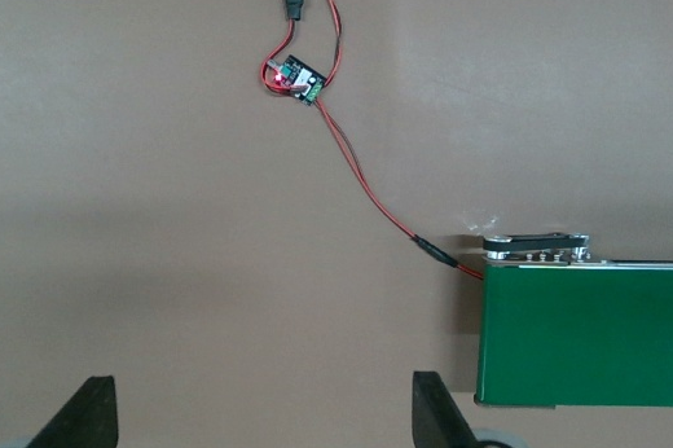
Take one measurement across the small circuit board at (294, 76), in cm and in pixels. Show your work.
Actual size ≈ 5.1 cm
Edges: (280, 66), (319, 93)
Size in pixels = √((319 - 280)² + (93 - 66)²) = 47 px
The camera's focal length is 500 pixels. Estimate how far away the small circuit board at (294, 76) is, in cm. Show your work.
Depth = focal length · actual size / size in pixels = 500 · 5.1 / 47 = 54.3 cm
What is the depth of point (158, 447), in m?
0.60
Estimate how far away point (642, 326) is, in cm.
51.3
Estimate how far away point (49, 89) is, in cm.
55.2
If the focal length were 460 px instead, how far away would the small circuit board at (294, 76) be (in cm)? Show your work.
Depth = focal length · actual size / size in pixels = 460 · 5.1 / 47 = 49.9 cm
